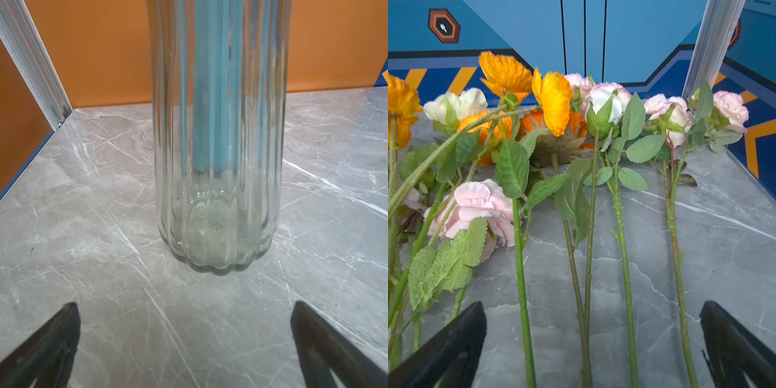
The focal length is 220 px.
do i go right to grab the flowers at [508, 141]?
[a] No
[b] Yes
Answer:
a
Given the wrist camera frame, should the end effector be moved up or down to point directly at the flowers at [508, 141]?
[a] down
[b] up
Answer:
b
From where this photo was taken, how far away is the flowers at [508, 141]?
[a] 128 millimetres
[b] 221 millimetres
[c] 75 millimetres
[d] 43 millimetres
Answer:
b
